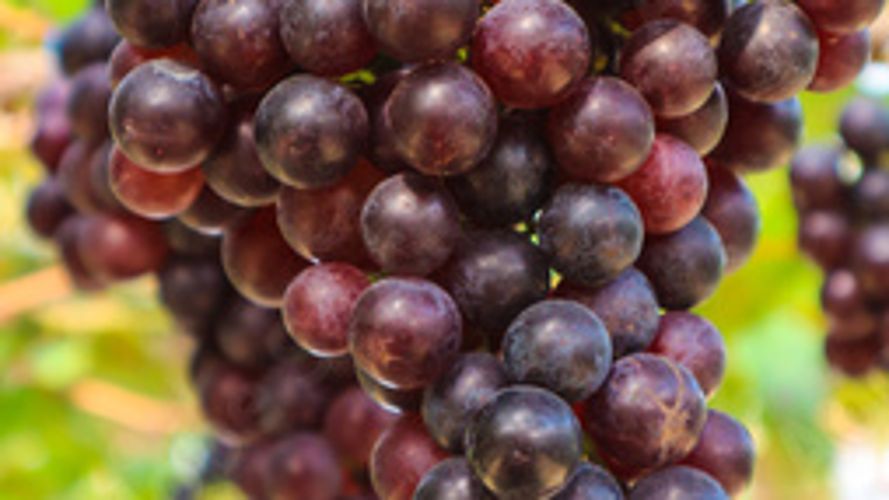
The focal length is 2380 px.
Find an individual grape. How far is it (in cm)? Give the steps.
Pixel: (645, 414)
Edge pixels: (600, 452), (691, 372)
Span in the image = √((691 − 600)² + (452 − 372)²) = 121 px
Actual span ≈ 1.9 cm
Distance from the camera = focal length × actual span ÷ span in the image = 2380 × 1.9 ÷ 121 = 37.4 cm
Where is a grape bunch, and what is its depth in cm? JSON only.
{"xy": [498, 96], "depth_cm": 38.0}
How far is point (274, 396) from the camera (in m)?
0.516
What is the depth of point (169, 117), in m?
0.400
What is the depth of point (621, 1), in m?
0.397
